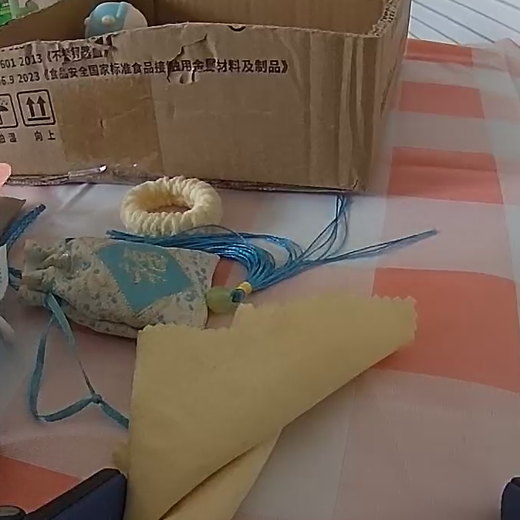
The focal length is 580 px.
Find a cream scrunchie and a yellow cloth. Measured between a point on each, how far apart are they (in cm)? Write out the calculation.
Cream scrunchie: pixel (142, 212), depth ≈ 23.2 cm
Yellow cloth: pixel (214, 396), depth ≈ 15.2 cm
Difference across the image ≈ 8.4 cm
Depth difference = 23.2 - 15.2 = 8.0 cm
Total distance = √(difference across the image² + depth difference²) = √(8.4² + 8.0²) = 11.6 cm
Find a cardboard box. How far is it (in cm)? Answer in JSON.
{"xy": [253, 76], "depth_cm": 22.2}
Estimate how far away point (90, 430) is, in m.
0.166
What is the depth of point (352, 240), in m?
0.238
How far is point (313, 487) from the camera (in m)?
0.153
